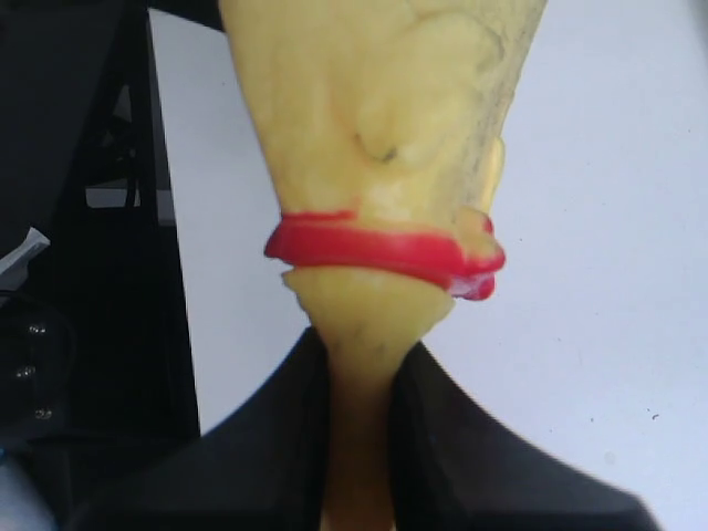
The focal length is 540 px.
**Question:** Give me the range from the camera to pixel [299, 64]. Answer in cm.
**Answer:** 8.8 cm

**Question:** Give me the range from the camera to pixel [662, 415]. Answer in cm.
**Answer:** 27.7 cm

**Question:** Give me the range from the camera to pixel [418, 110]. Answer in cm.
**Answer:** 8.5 cm

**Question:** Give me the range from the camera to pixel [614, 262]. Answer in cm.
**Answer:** 29.1 cm

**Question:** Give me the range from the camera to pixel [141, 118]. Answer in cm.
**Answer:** 43.9 cm

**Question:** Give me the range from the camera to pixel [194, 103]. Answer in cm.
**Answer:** 36.4 cm

